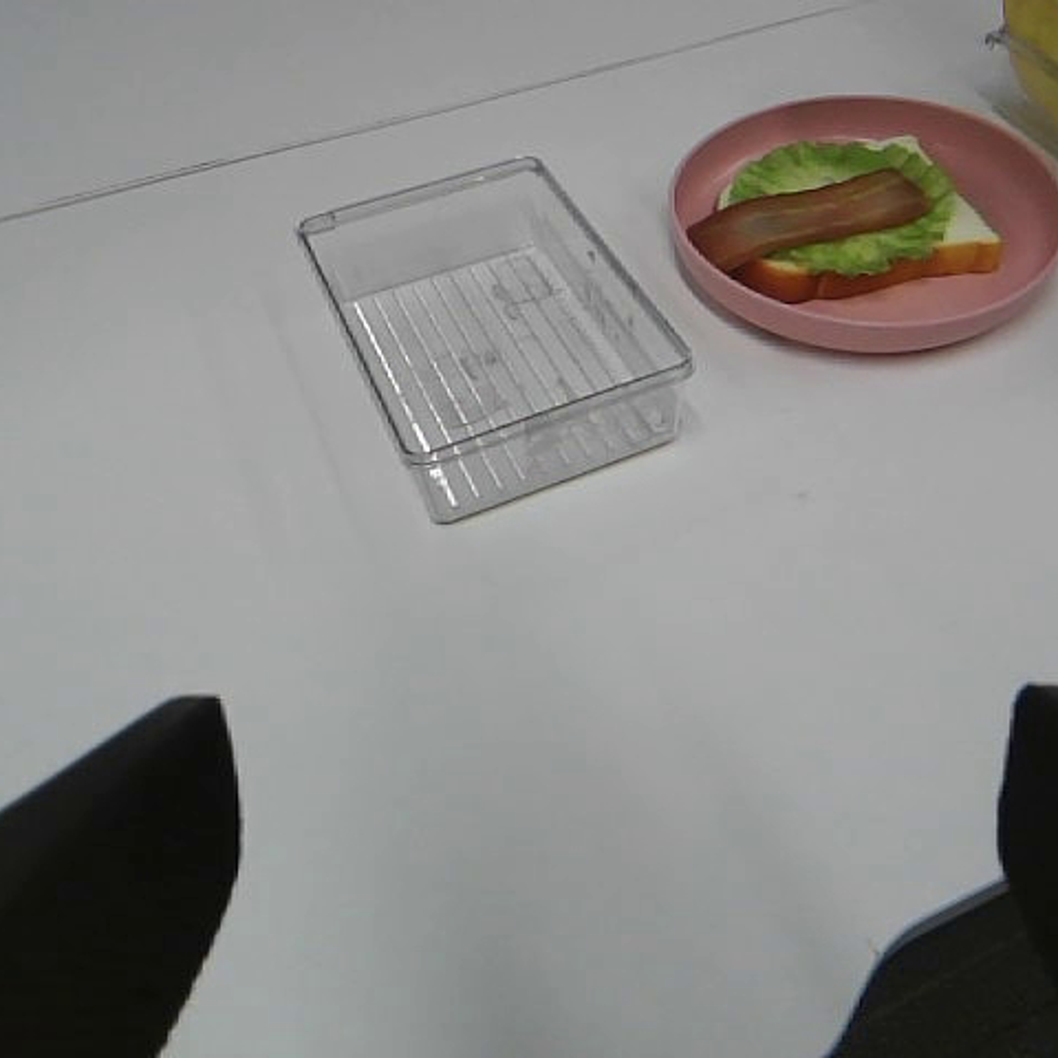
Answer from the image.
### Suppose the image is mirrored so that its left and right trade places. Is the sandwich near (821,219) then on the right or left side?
left

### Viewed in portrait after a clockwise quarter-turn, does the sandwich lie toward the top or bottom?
bottom

